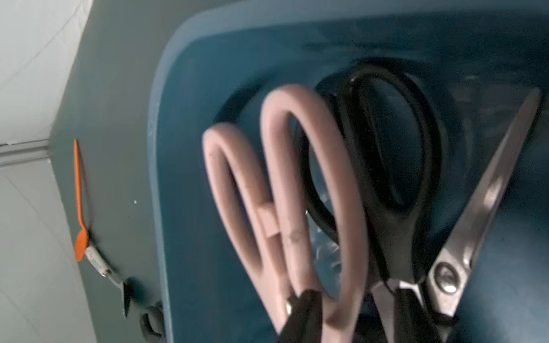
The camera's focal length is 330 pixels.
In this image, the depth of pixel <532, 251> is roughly 9.0 cm.
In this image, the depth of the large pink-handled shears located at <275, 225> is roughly 11.5 cm.
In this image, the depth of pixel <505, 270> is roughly 9.8 cm.
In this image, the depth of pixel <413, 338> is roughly 7.6 cm.
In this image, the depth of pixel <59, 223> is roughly 74.1 cm.
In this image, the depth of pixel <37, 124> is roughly 68.9 cm.
